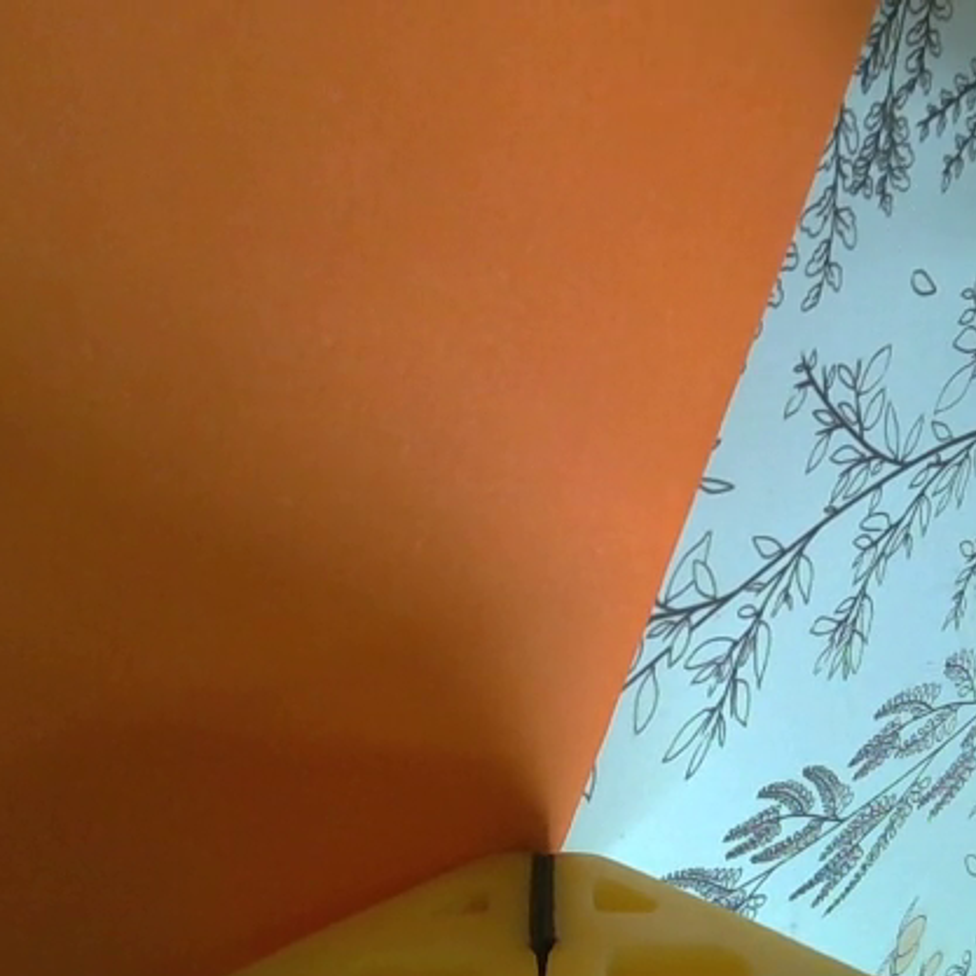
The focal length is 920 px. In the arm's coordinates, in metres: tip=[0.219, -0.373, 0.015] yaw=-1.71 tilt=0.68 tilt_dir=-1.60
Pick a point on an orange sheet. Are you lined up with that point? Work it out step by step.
Orange sheet: at (251, 368)
Spot straight below the gripper: (530, 888)
Error right in the picture ~ -0.023 m
Error up in the picture ~ 0.056 m
Picture right, in the arm's axes = (cos(yaw), sin(yaw)) = (cos(-1.71), sin(-1.71)) = (-0.139, -0.990)
Picture up, in the arm's axes = (-sin(yaw), cos(yaw)) = (0.990, -0.139)
Move = error right * picture right + error up * picture up = -0.023 * (-0.139, -0.990) + 0.056 * (0.990, -0.139) = (0.059, 0.015) m
Goal = tip + move = (0.219, -0.373) + (0.059, 0.015) = (0.278, -0.358) m
Length of the move = sqrt(0.059**2 + 0.015**2) = 0.061 m
Lined up (within 0.02 m)? 0.061 >= 0.02, so no
